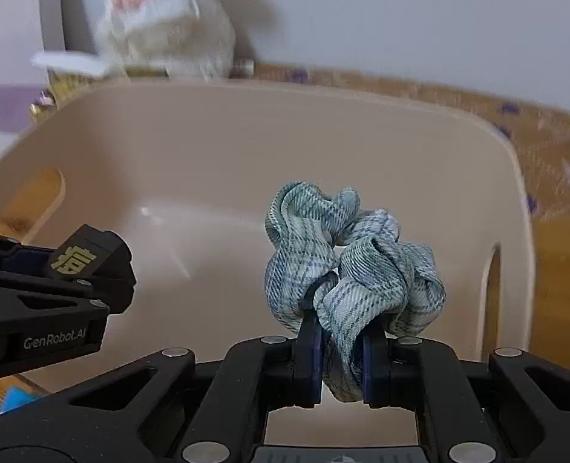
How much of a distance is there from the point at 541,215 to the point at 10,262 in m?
0.376

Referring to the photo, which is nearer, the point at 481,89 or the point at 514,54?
the point at 514,54

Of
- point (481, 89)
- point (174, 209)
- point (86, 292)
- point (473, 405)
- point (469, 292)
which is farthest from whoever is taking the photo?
point (481, 89)

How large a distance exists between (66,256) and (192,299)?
4.34 inches

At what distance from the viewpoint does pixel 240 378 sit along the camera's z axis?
0.081 meters

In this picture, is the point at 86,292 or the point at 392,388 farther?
the point at 86,292

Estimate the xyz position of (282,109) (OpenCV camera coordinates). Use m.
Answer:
(-0.002, -0.075, 0.273)

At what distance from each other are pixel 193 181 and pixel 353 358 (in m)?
0.253

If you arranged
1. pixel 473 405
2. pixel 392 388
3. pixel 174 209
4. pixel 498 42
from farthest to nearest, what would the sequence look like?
pixel 498 42, pixel 174 209, pixel 392 388, pixel 473 405

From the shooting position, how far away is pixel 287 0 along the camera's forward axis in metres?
0.490

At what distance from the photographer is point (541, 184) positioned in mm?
359

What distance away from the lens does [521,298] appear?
0.151 meters

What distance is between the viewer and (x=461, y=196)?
0.255 meters

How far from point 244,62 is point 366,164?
35.0 centimetres

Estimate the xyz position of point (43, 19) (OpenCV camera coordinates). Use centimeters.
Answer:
(-36.1, -29.9, 53.6)

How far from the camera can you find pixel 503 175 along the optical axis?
208 mm

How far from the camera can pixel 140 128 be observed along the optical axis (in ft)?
1.045

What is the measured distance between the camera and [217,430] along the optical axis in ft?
0.214

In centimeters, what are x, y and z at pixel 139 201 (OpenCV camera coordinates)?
(-12.4, -2.4, 36.8)

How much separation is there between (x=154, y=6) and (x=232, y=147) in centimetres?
23.2

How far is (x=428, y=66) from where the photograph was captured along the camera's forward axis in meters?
0.483

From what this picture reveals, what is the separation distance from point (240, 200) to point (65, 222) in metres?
0.137
